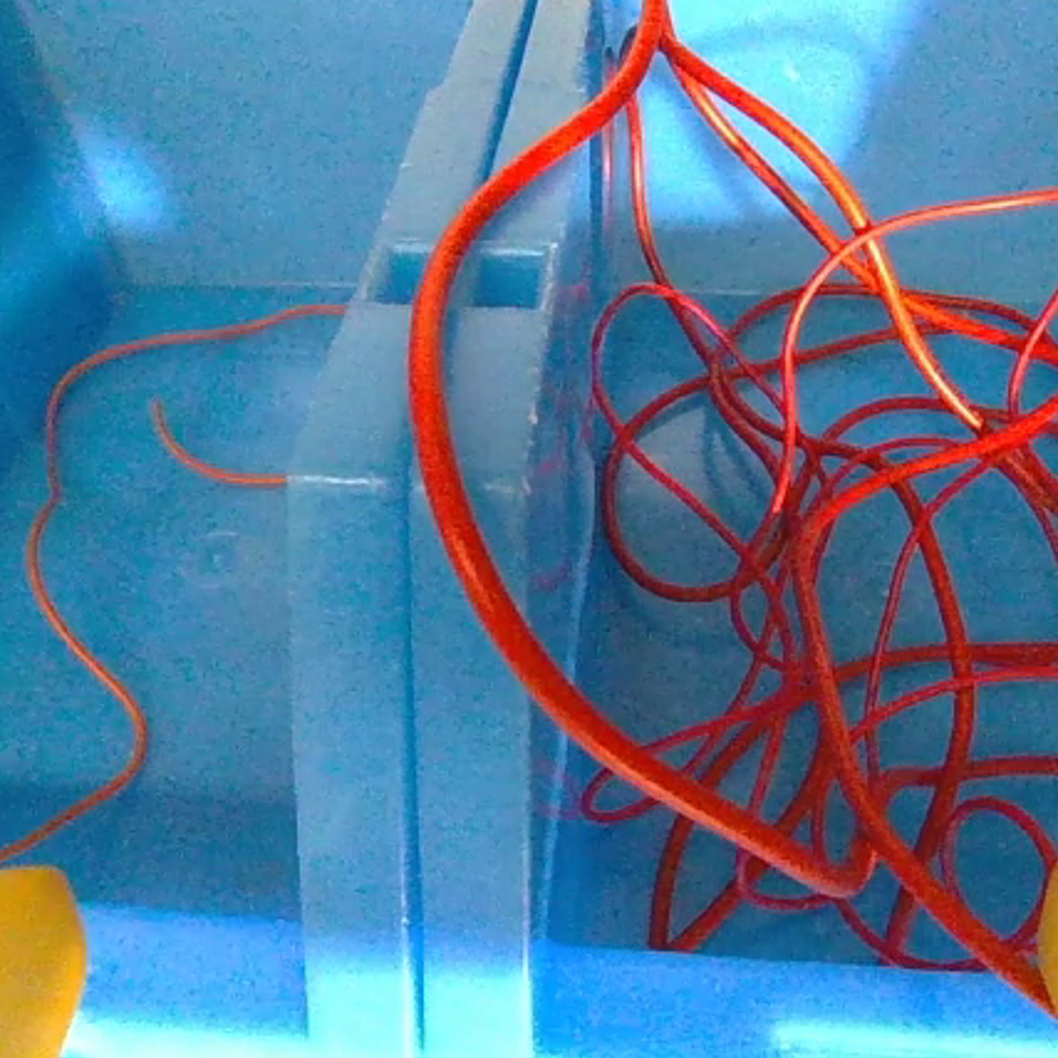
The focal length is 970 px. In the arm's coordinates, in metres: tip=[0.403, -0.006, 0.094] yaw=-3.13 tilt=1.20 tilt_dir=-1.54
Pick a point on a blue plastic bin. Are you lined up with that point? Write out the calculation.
Blue plastic bin: pixel (33, 157)
Going straight down, the gripper lands at: (568, 989)
Error right in the image ≈ -0.137 m
Error up in the image ≈ 0.210 m
Image right, in the arm's axes = (cos(yaw), sin(yaw)) = (cos(-3.13), sin(-3.13)) = (-1.000, -0.012)
Image up, in the arm's axes = (-sin(yaw), cos(yaw)) = (0.012, -1.000)
Move = error right × image right + error up × image up = -0.137 × (-1.000, -0.012) + 0.210 × (0.012, -1.000) = (0.140, -0.208) m
New position = tip + move = (0.403, -0.006) + (0.140, -0.208) = (0.543, -0.214) m
Distance to move = √(0.140² + (-0.208)²) = 0.251 m
Lined up (within 0.02 m)? 0.251 ≥ 0.02, so no
